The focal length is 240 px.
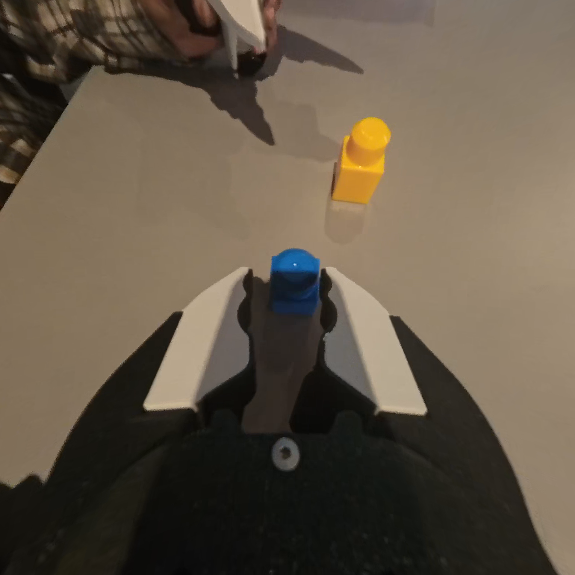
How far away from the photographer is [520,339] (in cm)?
17.6

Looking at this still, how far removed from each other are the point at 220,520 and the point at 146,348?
0.053 meters

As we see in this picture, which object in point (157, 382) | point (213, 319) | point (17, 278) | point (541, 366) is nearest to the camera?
point (157, 382)

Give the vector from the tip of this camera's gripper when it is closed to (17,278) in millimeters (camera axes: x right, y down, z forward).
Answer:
(-215, 2, 48)

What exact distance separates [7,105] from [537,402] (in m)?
0.527

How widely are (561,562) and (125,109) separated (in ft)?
1.579

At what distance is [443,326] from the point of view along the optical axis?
17.9 centimetres

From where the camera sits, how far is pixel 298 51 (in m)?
0.273

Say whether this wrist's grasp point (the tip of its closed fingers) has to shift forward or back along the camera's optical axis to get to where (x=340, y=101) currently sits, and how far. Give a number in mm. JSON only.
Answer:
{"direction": "forward", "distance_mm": 106}

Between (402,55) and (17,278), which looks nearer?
(17,278)

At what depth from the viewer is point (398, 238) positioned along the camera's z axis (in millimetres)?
202

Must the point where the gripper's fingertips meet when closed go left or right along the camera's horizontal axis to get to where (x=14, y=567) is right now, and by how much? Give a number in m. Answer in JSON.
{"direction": "left", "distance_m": 0.044}

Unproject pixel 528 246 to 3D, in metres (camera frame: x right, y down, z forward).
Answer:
(0.199, -0.033, 0.199)

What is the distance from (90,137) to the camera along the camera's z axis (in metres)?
0.236

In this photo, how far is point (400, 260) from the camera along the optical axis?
19.6 centimetres

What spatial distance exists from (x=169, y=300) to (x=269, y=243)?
9.1cm

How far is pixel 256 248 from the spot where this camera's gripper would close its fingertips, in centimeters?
6.6

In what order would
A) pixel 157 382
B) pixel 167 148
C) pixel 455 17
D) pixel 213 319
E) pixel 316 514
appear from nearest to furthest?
pixel 316 514 < pixel 157 382 < pixel 213 319 < pixel 167 148 < pixel 455 17

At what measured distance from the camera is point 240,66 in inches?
10.10

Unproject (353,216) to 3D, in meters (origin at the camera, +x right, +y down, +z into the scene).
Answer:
(0.057, -0.062, 0.209)

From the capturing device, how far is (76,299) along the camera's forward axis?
187mm

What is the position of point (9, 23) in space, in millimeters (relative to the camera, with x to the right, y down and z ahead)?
(-289, -274, 250)

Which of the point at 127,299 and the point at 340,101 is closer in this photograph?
the point at 127,299

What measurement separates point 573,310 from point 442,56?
29.1 cm

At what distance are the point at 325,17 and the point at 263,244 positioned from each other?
1.015 ft

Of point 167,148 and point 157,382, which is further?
point 167,148

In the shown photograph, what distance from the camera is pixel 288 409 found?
0.535ft
